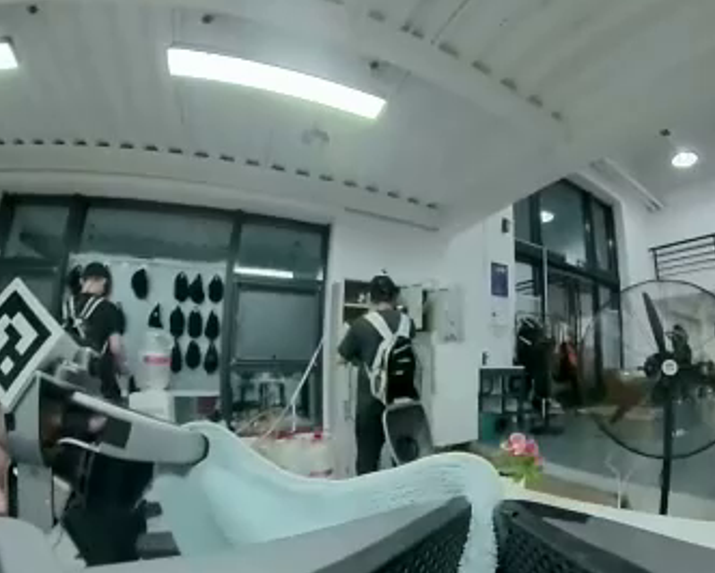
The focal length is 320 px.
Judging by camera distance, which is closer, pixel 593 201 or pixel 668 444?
pixel 668 444

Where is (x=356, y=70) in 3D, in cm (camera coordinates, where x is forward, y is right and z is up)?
(204.4, -9.0, 139.0)

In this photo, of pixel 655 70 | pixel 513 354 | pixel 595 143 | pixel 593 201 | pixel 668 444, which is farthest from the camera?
pixel 593 201

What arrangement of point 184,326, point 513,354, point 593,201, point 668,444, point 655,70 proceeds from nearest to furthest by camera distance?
point 668,444 → point 655,70 → point 184,326 → point 513,354 → point 593,201

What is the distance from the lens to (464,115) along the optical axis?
89.34 inches

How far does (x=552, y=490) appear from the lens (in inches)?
62.84

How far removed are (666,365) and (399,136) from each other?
2531mm

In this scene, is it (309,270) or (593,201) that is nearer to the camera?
(309,270)

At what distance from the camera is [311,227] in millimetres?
3789

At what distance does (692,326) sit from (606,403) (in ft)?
1.676

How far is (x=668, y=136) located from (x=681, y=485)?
6.073 metres

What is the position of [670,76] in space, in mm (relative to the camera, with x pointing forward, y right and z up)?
(1271, 1745, 1462)

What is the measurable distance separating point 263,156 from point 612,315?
311.8 cm

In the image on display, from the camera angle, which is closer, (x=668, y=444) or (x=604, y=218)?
(x=668, y=444)

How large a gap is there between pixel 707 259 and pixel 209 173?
27.071 feet

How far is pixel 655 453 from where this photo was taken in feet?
2.708

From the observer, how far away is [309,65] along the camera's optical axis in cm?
205.3

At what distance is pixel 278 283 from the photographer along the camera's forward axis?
354.5cm

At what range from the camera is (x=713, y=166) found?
3922 mm

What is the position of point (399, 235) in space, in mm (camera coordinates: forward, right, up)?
(3681, 446, 567)

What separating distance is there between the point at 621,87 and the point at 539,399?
11.984ft

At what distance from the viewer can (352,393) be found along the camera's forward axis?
2770 millimetres

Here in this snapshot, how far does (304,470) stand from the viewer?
249.7 centimetres
